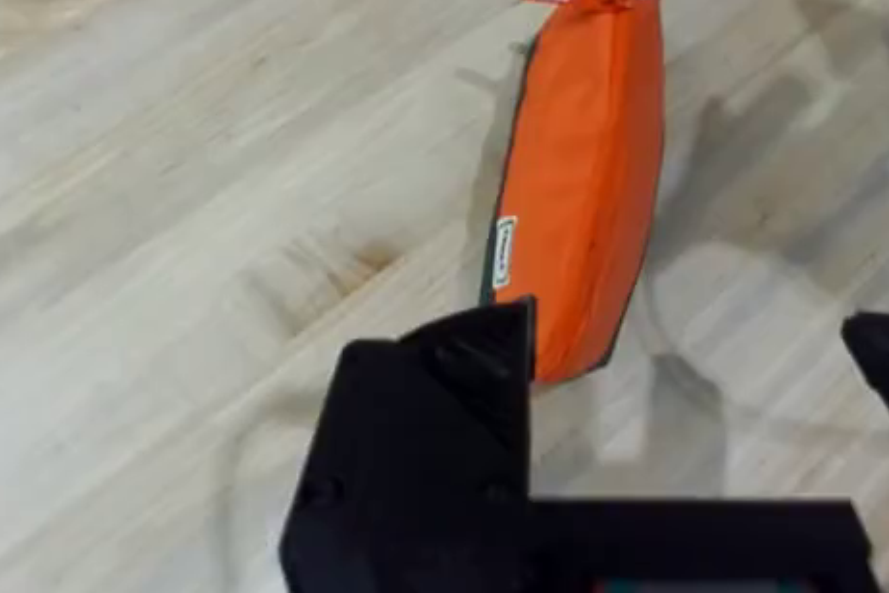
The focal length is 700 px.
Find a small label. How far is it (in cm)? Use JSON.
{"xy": [501, 258], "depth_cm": 36.8}
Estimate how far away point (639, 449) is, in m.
0.400
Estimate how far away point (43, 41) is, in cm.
40.4
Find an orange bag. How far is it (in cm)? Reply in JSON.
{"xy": [574, 210], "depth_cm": 33.5}
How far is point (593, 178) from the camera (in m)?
0.335
